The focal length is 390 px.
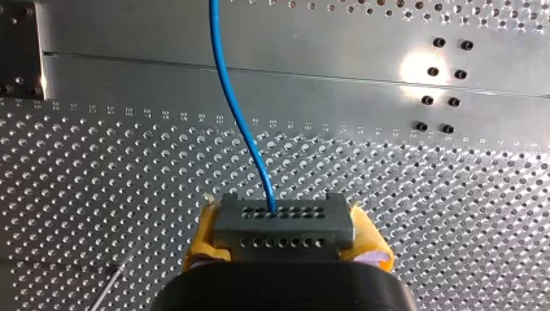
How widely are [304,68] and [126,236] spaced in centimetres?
29.5

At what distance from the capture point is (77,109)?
43.2cm

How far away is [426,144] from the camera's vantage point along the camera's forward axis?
1.468 ft

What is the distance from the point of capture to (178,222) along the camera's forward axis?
475 millimetres

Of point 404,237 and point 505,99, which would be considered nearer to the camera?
point 505,99

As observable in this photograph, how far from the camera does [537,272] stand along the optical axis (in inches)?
19.77

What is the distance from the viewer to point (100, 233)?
0.479m

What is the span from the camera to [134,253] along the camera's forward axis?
1.600 feet

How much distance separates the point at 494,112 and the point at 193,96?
0.334 metres

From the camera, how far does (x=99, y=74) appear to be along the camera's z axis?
1.379ft

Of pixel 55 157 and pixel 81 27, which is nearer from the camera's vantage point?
pixel 81 27

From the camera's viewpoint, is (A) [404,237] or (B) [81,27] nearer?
(B) [81,27]

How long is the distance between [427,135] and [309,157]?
0.136m

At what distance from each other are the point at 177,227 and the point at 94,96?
177 millimetres

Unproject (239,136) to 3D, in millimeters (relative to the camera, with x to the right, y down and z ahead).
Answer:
(-42, -34, 443)

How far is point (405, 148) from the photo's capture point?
449 millimetres

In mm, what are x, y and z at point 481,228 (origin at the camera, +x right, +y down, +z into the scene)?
(252, 77, 482)
